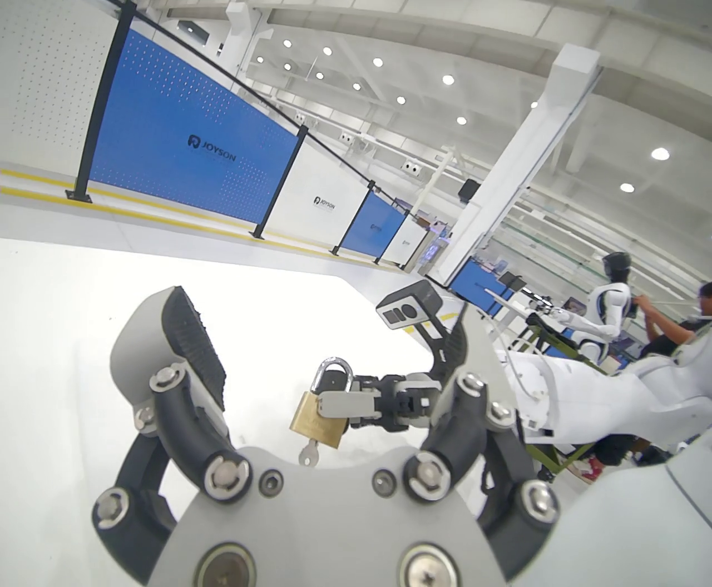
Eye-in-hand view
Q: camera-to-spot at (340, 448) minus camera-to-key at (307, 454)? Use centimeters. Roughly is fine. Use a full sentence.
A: The depth gap between the key at (307, 454) and the farther spot at (340, 448) is 9cm.
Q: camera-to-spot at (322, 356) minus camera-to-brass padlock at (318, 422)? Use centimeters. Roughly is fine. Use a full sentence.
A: The depth gap between the brass padlock at (318, 422) and the farther spot at (322, 356) is 25cm.
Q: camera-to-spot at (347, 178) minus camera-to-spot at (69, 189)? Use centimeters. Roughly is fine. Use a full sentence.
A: The depth gap between the spot at (69, 189) and the farther spot at (347, 178) is 168cm.
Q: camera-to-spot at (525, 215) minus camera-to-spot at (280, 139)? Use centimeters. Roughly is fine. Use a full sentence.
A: The depth gap between the spot at (280, 139) and the farther spot at (525, 215) is 432cm.
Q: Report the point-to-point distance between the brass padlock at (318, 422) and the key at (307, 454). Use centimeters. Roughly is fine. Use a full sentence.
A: Taking depth into account, the brass padlock at (318, 422) and the key at (307, 454) are 3cm apart.
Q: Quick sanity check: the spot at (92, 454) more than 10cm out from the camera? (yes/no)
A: Yes
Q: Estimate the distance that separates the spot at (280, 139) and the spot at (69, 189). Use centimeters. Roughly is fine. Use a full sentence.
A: Going straight from the spot at (280, 139) to the spot at (69, 189) covers 160cm.
